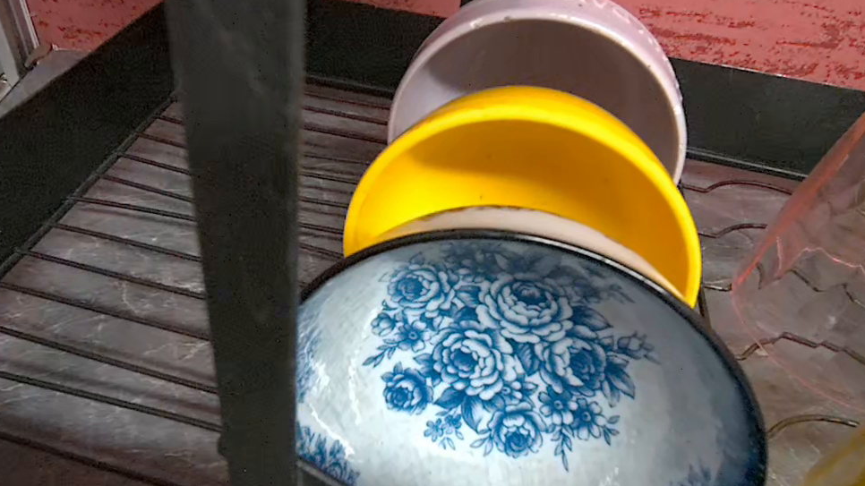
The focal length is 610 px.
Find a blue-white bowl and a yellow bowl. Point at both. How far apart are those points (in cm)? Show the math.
Blue-white bowl: pixel (511, 385), depth ≈ 19.3 cm
Yellow bowl: pixel (518, 146), depth ≈ 17.9 cm
Offset across the image ≈ 6.9 cm
Depth offset = 19.3 - 17.9 = 1.4 cm
Distance = √(offset across the image² + depth offset²) = √(6.9² + 1.4²) = 7.0 cm
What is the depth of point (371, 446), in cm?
19.0
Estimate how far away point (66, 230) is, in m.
0.29
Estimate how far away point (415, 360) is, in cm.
19.3
